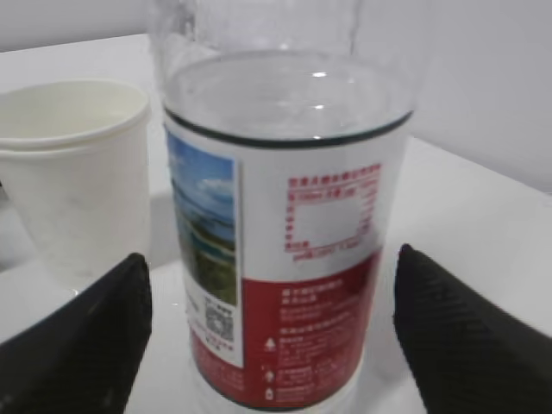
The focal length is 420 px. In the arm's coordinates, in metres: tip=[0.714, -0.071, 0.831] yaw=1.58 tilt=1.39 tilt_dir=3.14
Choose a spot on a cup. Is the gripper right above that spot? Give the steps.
Cup: at (73, 168)
Where the gripper would land: (258, 413)
Error right in the picture ≈ -0.088 m
Error up in the picture ≈ 0.083 m
Picture right, in the arm's axes = (cos(yaw), sin(yaw)) = (cos(1.58), sin(1.58)) = (-0.009, 1.000)
Picture up, in the arm's axes = (-sin(yaw), cos(yaw)) = (-1.000, -0.009)
Move = error right * picture right + error up * picture up = -0.088 * (-0.009, 1.000) + 0.083 * (-1.000, -0.009) = (-0.082, -0.089) m
New position = tip + move = (0.714, -0.071) + (-0.082, -0.089) = (0.632, -0.160) m
Distance to move = sqrt((-0.082)^2 + (-0.089)^2) = 0.121 m
Lined up (within 0.02 m)? 0.121 >= 0.02, so no
